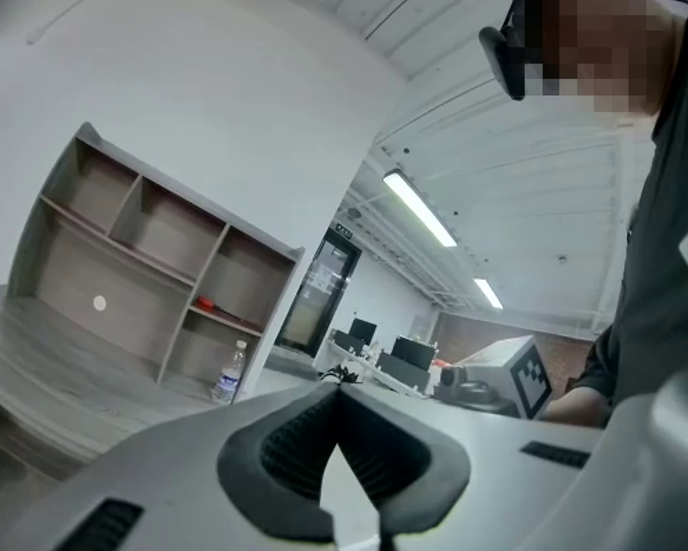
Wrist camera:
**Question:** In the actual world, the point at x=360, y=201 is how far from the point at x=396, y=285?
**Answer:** Close to 8.2 ft.

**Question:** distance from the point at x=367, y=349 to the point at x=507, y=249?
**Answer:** The distance is about 8.2 ft.

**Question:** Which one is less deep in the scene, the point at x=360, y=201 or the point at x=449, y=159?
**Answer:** It's the point at x=449, y=159.

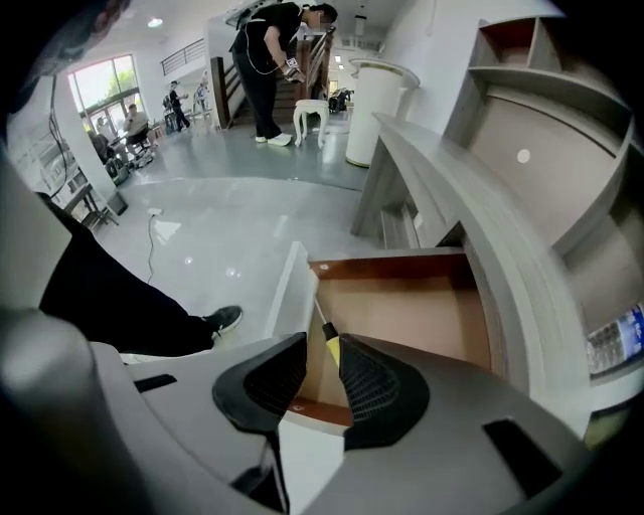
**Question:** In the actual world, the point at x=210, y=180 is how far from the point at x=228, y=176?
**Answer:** Close to 0.5 ft.

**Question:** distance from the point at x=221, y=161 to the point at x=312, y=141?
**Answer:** The distance is about 3.1 ft.

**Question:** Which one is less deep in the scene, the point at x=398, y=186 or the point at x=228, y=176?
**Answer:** It's the point at x=398, y=186.

